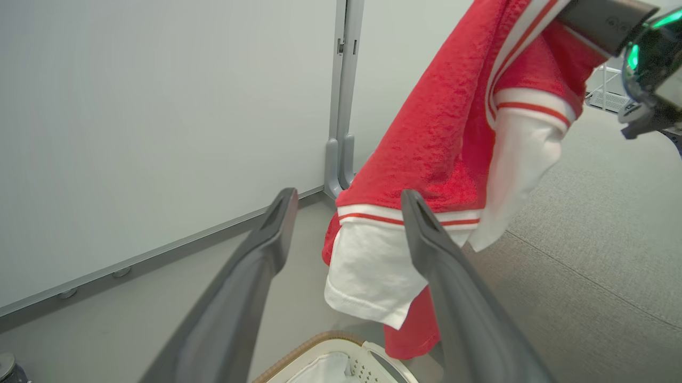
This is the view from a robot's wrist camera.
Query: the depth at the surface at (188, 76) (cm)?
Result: It's roughly 48.0 cm from the lens.
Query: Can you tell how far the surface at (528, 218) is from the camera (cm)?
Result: Estimated at 37.0 cm.
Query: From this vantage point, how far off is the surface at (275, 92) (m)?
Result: 0.607 m.
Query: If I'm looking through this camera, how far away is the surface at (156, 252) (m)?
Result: The surface at (156, 252) sits about 0.641 m away.
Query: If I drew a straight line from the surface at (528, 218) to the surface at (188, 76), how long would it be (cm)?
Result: Around 63.0 cm, point to point.
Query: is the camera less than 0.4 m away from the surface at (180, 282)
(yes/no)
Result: no
